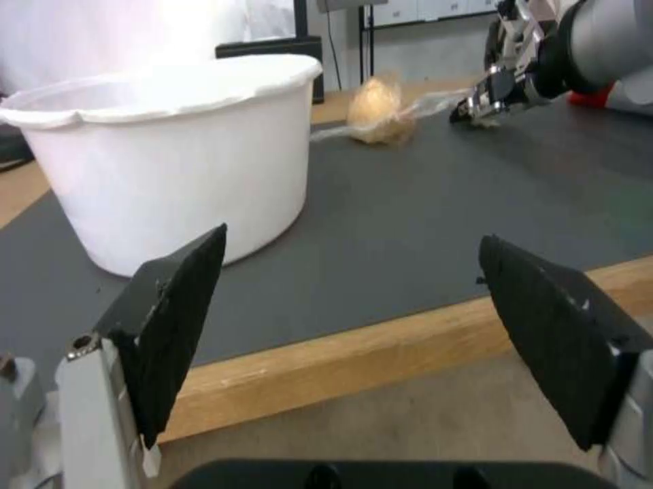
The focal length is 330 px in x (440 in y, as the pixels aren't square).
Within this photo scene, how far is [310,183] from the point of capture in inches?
13.53

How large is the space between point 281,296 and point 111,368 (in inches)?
5.75

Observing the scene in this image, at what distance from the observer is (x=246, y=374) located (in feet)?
0.600

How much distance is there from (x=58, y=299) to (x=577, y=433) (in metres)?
0.281

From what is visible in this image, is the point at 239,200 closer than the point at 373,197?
Yes

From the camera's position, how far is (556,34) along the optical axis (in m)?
0.314

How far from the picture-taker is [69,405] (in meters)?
0.063

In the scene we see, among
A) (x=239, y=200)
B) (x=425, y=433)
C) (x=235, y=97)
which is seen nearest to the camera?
(x=235, y=97)

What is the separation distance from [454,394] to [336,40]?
8.007 ft

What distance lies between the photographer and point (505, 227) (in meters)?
0.254

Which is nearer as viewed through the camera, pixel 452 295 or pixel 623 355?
pixel 623 355

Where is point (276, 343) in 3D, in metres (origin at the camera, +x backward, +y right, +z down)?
(-0.188, -0.028, 0.041)

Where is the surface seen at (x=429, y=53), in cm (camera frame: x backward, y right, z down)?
(-316.4, 99.9, -140.6)

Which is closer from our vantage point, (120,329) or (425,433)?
(120,329)

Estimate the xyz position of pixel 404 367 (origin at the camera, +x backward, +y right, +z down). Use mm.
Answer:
(-201, 48, 55)

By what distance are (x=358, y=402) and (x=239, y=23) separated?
0.913 metres

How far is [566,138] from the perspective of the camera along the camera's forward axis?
0.401 meters

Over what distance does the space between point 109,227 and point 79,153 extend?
42 mm

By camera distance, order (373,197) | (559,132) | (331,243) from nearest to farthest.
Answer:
(331,243) → (373,197) → (559,132)

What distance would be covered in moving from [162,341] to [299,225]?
0.654 ft

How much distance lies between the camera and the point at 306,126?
25.8 cm

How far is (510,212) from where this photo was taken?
27.2 centimetres

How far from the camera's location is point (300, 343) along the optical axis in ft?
0.619
